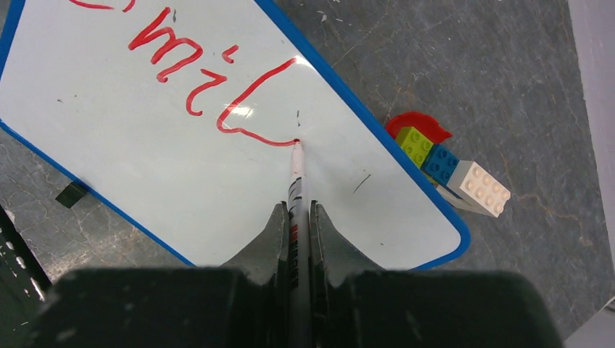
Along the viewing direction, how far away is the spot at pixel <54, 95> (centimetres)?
Approximately 20.4 cm
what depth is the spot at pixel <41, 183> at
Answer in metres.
Approximately 0.260 m
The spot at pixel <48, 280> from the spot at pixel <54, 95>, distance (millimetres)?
Approximately 167 mm
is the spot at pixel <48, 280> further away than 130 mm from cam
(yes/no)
Yes
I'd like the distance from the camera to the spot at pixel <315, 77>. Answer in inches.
Approximately 6.4 in
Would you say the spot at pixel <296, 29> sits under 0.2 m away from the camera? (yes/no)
Yes
